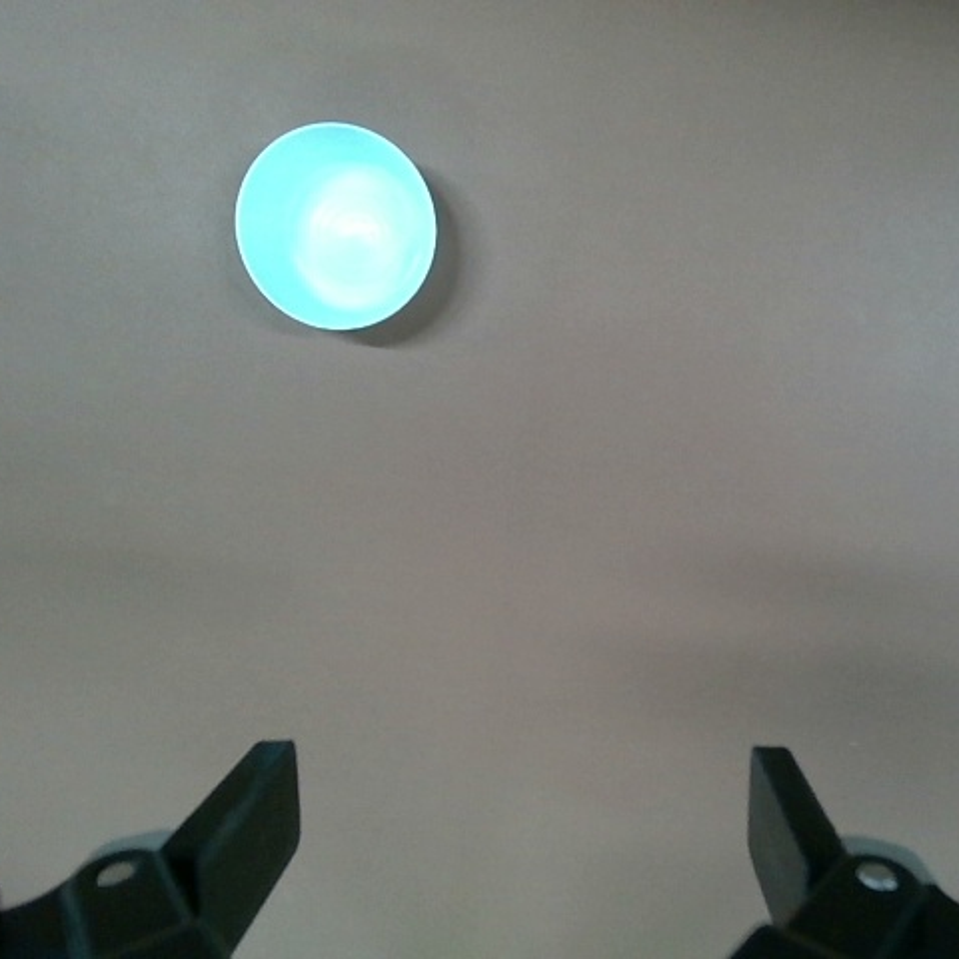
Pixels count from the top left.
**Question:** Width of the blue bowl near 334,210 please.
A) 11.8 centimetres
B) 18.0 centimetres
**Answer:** A)

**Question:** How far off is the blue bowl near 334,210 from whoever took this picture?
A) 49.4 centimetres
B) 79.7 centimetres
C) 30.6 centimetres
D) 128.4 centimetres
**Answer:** A)

